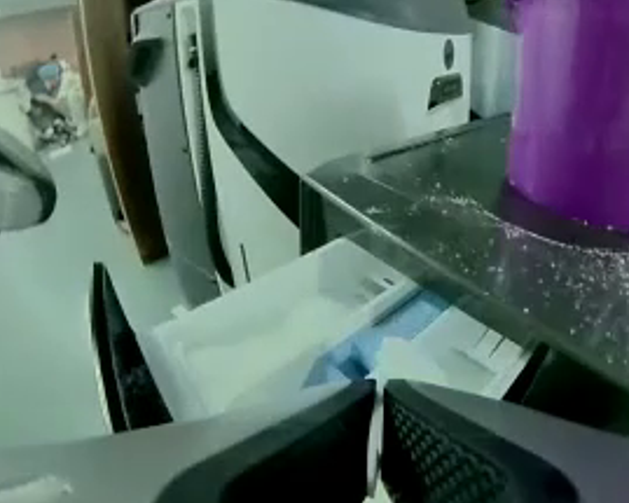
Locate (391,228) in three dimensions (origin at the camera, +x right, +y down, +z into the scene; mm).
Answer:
(43, -13, 193)

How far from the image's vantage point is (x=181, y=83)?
588 mm

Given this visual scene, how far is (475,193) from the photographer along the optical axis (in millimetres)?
224

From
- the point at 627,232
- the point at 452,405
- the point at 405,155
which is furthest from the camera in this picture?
the point at 405,155

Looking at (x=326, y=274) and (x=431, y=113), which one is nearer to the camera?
(x=326, y=274)

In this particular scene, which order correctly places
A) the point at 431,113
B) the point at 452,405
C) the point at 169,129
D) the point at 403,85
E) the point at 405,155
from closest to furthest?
the point at 452,405 → the point at 405,155 → the point at 403,85 → the point at 431,113 → the point at 169,129

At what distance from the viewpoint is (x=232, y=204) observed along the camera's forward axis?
0.630 meters

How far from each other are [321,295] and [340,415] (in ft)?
0.521

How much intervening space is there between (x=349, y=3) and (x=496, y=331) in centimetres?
42.5

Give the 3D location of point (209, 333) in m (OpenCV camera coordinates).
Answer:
(-0.064, 0.049, 0.215)

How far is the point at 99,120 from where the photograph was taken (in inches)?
50.74

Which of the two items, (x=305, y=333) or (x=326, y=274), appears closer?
(x=305, y=333)

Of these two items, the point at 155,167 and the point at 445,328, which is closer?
the point at 445,328

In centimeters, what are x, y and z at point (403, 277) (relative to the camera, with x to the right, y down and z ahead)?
(5.9, 1.8, 23.4)

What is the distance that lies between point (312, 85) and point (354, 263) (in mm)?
311

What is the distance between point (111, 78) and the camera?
1.204m

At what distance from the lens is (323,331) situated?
221 millimetres

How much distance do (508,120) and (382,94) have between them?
177mm

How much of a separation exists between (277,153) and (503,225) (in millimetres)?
407

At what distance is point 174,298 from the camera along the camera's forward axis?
1.504 m

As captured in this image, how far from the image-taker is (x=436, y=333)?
0.196 m

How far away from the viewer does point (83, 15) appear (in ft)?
3.426

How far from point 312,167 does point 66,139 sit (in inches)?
167.04
